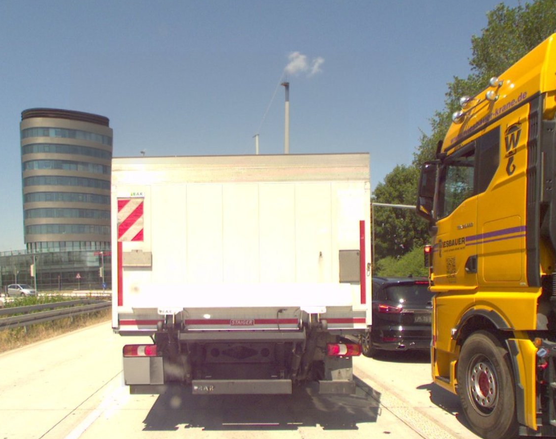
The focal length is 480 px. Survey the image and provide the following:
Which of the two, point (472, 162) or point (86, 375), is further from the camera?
point (86, 375)

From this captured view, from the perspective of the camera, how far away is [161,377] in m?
4.74

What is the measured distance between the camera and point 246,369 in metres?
5.20

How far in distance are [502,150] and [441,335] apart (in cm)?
214

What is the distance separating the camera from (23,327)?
538 inches

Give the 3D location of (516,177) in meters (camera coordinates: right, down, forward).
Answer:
(2.02, -0.33, 4.62)

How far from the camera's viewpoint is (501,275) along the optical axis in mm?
4704

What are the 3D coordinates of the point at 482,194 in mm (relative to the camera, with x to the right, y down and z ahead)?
(1941, -204, 5114)

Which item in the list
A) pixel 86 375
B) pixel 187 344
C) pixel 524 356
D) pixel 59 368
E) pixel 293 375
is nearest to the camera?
pixel 524 356

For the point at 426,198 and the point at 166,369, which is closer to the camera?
the point at 166,369

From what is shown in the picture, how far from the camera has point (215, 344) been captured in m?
5.05

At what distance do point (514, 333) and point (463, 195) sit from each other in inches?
72.6

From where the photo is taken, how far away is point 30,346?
10.8 meters

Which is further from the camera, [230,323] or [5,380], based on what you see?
[5,380]

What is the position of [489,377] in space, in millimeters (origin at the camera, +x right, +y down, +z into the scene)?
(1953, 1503, 4719)

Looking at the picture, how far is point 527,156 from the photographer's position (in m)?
4.47

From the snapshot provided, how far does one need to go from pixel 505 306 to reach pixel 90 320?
16.3 metres

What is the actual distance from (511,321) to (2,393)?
6.33 m

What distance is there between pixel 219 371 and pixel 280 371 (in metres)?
0.68

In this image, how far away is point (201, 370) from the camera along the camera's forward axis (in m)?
5.01

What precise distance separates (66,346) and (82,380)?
4489 mm

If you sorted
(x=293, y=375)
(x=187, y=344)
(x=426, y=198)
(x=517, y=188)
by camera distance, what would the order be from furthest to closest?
(x=187, y=344) > (x=426, y=198) > (x=293, y=375) > (x=517, y=188)

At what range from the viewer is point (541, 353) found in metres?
4.12
